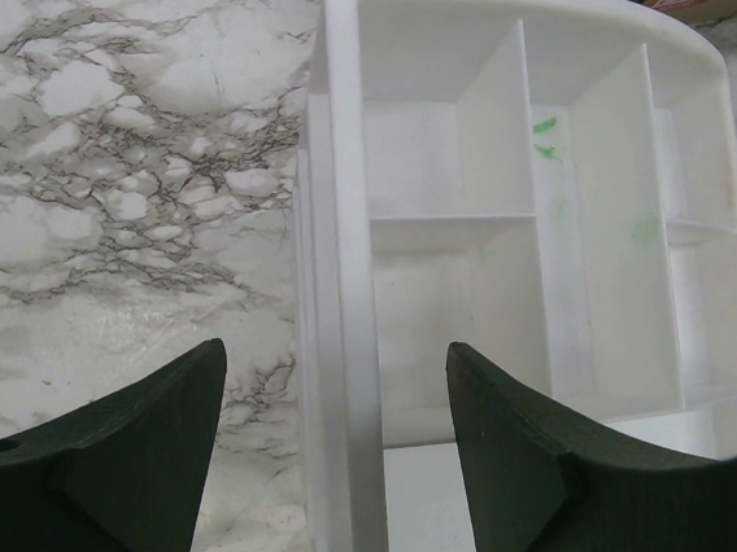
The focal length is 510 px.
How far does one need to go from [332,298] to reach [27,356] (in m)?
0.324

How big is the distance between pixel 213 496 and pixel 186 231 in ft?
0.647

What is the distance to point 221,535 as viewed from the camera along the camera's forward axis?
1.179 feet

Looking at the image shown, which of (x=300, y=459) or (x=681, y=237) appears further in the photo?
(x=300, y=459)

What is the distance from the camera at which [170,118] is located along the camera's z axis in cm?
38.9

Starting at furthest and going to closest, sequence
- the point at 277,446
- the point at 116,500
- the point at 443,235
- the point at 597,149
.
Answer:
the point at 277,446 → the point at 597,149 → the point at 443,235 → the point at 116,500

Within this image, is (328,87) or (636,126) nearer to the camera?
(328,87)

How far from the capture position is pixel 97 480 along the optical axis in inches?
2.92

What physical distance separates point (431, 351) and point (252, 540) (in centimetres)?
25.9

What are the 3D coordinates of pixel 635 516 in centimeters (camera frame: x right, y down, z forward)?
(2.7, 2.5, 5.1)

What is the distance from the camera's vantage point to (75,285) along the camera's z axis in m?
0.362

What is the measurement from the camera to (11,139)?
0.366 m

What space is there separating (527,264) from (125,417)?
117mm

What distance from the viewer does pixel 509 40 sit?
160 mm

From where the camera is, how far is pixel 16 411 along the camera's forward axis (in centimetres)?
34.5

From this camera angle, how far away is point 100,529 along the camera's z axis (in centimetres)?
7.5

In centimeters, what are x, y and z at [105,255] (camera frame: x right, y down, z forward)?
(-19.3, -1.5, 36.9)

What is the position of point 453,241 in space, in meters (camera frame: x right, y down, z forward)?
(0.030, -0.012, 0.180)

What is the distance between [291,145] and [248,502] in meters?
0.273

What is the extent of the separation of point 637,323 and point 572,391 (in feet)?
0.126

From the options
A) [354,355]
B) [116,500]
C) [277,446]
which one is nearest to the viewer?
[116,500]

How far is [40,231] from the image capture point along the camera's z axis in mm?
362

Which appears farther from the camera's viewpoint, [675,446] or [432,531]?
[675,446]
